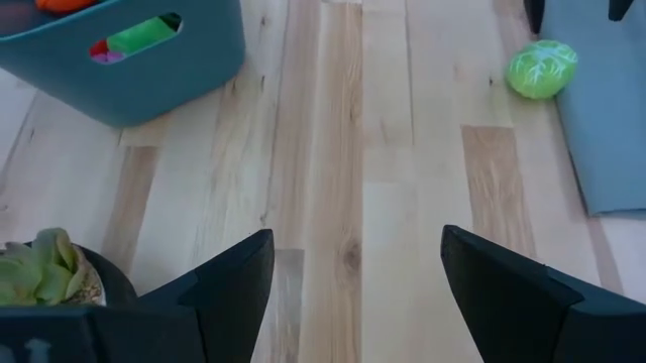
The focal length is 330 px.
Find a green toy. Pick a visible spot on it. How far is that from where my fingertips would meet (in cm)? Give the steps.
Where the fingertips would meet: at (356, 242), depth: about 11.0 cm
Green toy: at (541, 69), depth: about 26.6 cm
Ahead = object depth - fingertip depth = 26.6 - 11.0 = 15.6 cm
Right of the fingertips: about 16.7 cm
Down from the fingertips: about -11.5 cm
Distance = sqrt(ahead^2 + right^2 + down^2) = sqrt(15.6^2 + 16.7^2 + (-11.5)^2) = 25.6 cm
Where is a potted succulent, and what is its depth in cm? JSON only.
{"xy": [50, 276], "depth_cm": 17.0}
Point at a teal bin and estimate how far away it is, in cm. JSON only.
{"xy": [124, 91], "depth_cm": 24.5}
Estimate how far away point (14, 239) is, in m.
0.256
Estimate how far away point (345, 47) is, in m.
0.325
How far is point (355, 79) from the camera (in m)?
0.311
